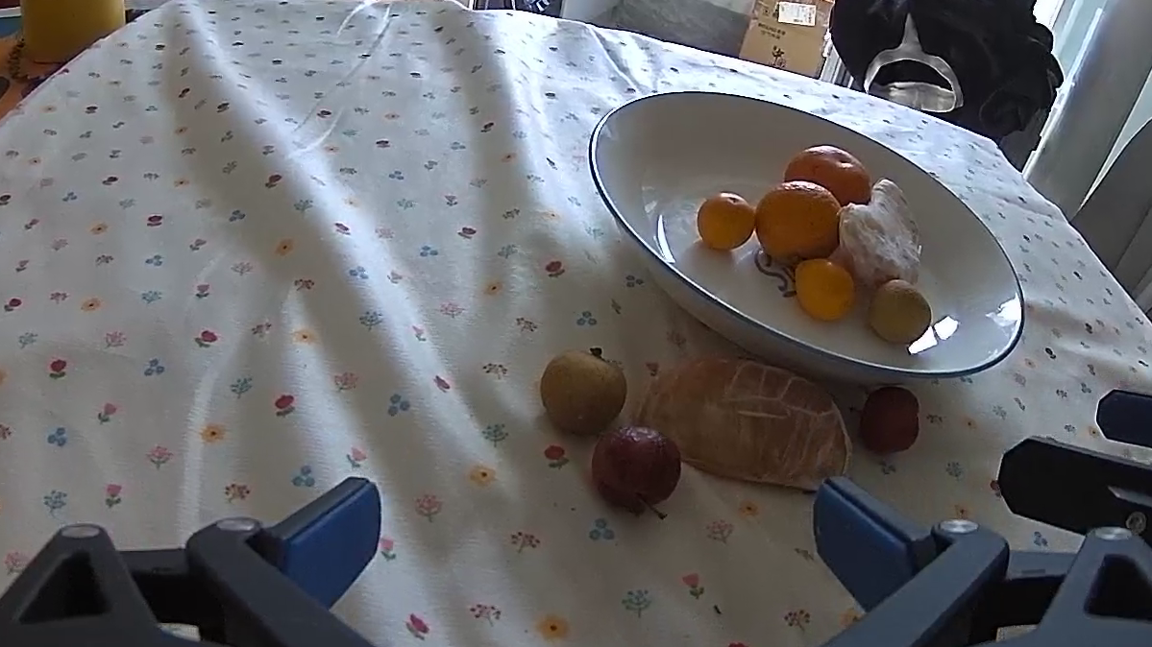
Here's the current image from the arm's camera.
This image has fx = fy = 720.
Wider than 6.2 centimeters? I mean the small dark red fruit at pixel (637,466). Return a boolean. False
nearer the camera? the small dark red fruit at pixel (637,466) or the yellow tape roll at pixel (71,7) The small dark red fruit.
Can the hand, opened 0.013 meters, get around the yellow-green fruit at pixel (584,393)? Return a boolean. False
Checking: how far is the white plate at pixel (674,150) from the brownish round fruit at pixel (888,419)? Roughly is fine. 17 centimeters.
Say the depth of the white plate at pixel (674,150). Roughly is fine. 34 centimeters.
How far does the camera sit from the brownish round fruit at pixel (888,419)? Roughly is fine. 24 centimeters.
